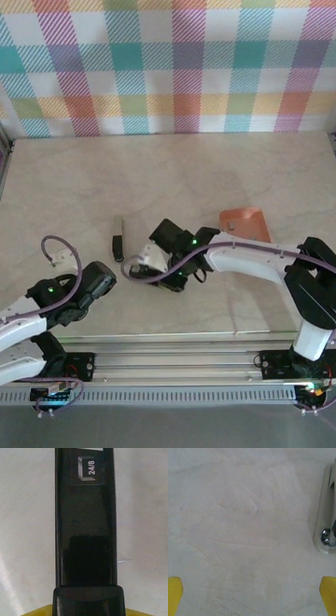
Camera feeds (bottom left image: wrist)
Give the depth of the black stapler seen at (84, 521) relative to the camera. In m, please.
0.073 meters
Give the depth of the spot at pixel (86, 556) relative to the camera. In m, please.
0.071 meters
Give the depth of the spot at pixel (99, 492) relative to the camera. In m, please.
0.076 meters
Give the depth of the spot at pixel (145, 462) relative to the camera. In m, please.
0.142 meters
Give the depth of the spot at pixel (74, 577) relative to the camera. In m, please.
0.070 meters
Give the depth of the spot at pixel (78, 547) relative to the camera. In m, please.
0.072 meters
